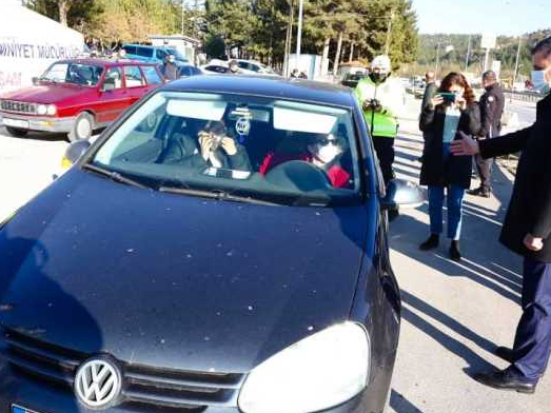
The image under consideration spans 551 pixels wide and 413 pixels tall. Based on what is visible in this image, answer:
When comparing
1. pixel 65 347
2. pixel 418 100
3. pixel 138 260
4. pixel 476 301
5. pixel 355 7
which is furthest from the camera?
pixel 355 7

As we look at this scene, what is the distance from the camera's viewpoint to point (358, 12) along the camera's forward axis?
5648cm

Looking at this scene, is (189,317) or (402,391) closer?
(189,317)

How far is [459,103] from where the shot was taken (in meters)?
5.28

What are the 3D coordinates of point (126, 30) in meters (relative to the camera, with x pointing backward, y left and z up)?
(-50.27, 14.53, 17.24)

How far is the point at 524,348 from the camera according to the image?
3.12m

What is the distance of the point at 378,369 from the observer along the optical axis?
1.90 metres

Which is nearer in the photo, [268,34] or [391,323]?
[391,323]

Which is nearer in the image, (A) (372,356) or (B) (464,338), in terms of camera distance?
(A) (372,356)

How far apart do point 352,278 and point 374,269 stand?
18 cm

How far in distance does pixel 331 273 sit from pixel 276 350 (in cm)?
47

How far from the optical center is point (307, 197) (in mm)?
2672

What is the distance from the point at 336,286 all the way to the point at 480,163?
23.8 feet

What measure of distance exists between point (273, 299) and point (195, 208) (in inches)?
30.1

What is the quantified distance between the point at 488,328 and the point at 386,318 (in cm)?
230

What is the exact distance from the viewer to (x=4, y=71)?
487 inches

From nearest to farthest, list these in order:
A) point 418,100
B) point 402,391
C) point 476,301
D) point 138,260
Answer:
point 138,260
point 402,391
point 476,301
point 418,100

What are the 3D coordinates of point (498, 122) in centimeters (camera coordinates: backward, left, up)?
(-863, -364, 137)

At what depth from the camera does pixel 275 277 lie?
2014 millimetres

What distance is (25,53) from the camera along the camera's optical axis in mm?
13291

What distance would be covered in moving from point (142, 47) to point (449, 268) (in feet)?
91.9

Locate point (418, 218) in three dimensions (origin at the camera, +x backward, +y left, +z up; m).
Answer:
(-6.98, -1.91, -0.16)

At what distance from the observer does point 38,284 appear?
189 centimetres
